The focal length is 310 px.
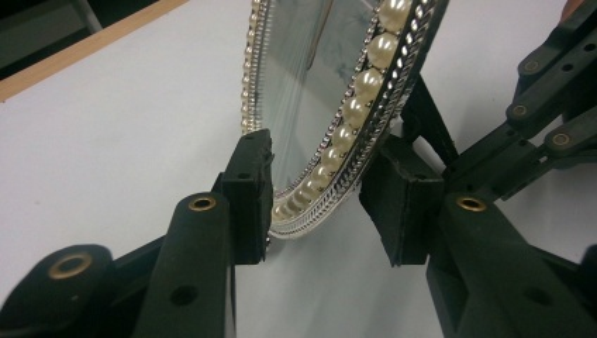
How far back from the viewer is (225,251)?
0.201 ft

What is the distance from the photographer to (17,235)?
171mm

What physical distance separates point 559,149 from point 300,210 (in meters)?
0.104

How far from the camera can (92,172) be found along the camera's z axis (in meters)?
0.202

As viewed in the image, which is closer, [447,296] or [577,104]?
[447,296]

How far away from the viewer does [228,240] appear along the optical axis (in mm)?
65

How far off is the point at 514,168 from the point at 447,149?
0.113 ft

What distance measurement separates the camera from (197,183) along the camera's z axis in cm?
18.7

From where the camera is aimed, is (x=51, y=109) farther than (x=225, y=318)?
Yes

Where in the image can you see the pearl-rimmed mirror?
(331, 106)

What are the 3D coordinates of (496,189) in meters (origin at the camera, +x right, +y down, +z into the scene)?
(0.088, 0.009, 0.133)

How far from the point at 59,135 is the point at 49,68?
16.9 cm

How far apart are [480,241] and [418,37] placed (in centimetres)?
4.5

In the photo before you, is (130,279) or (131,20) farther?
(131,20)

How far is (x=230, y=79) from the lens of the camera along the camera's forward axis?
26.8cm

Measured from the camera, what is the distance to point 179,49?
316mm

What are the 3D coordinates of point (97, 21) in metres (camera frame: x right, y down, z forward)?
(-0.981, -0.722, 1.488)

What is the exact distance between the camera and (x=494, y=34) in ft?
0.941
